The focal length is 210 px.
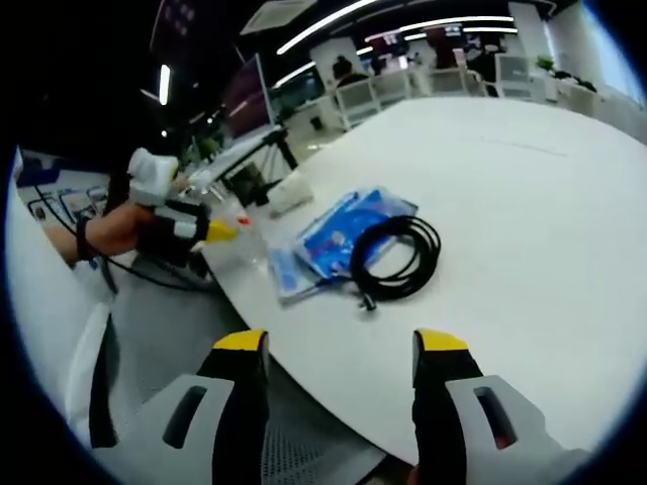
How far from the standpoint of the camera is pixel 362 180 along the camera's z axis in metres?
0.420

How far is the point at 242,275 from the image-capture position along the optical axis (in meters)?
0.342

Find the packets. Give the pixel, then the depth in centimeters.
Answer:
[333, 241], 27.1 centimeters

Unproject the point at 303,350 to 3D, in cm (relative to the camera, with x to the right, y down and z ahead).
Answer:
(-3.1, 11.9, 20.3)

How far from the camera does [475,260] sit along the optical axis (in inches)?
7.81

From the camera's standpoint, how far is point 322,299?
245 mm

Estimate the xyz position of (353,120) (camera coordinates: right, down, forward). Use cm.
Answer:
(23.6, -136.7, 223.8)

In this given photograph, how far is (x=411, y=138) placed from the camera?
0.498 metres

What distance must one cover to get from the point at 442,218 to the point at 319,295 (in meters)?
0.189

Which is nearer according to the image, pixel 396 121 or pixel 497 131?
pixel 497 131

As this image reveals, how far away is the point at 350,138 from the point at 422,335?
2.276 ft

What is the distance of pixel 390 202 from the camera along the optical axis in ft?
0.924

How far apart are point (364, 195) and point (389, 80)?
306.7 centimetres

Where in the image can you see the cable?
(395,257)

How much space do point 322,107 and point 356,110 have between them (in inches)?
69.33

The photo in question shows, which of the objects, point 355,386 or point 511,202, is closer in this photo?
point 355,386

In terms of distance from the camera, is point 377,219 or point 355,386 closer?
point 355,386

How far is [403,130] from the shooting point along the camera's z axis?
56.3cm

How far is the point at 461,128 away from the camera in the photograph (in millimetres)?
450
